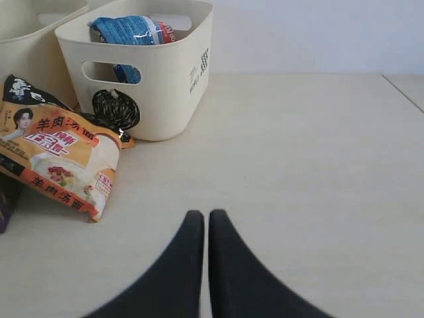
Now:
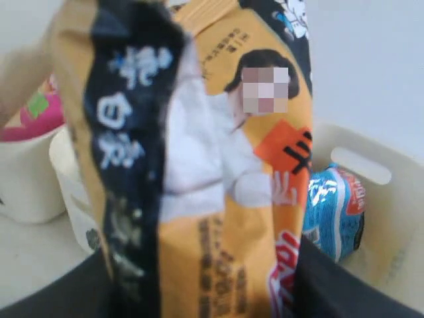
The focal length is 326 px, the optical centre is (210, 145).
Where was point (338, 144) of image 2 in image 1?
[152, 12]
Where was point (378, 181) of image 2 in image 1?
[187, 29]
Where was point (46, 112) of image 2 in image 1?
out of view
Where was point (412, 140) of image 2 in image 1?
out of view
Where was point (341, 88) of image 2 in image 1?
out of view
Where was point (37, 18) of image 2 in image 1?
out of view
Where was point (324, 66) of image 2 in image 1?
out of view
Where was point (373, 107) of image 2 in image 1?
out of view
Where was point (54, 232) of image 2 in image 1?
out of view
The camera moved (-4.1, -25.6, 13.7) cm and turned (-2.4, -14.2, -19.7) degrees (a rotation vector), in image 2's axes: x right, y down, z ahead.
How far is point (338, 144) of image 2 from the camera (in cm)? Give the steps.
Same point in image 1: (152, 12)
Lens distortion: small
Corrected for the turn = (152, 12) rotated by (2.4, 14.2, 19.7) degrees = (283, -3)
Disparity in y = -3 − 144 = -147 px
Pixels from centre = -3 − 145 = -148 px
Depth = (focal length × move down − pixels from centre × move ahead) / disparity = (326 × (-25.6) − (-148) × 13.7) / (-147) = (-8345.6 − (-2027.6)) / (-147) = -6318 / (-147) = 43.0 cm
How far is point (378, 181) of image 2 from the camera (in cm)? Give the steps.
Same point in image 1: (187, 29)
Lens distortion: small
Corrected for the turn = (187, 29) rotated by (2.4, 14.2, 19.7) degrees = (312, 23)
Disparity in y = 23 − 181 = -158 px
Pixels from centre = 23 − 145 = -122 px
Depth = (focal length × move down − pixels from centre × move ahead) / disparity = (326 × (-25.6) − (-122) × 13.7) / (-158) = (-8345.6 − (-1671.4)) / (-158) = -6674.2 / (-158) = 42.2 cm
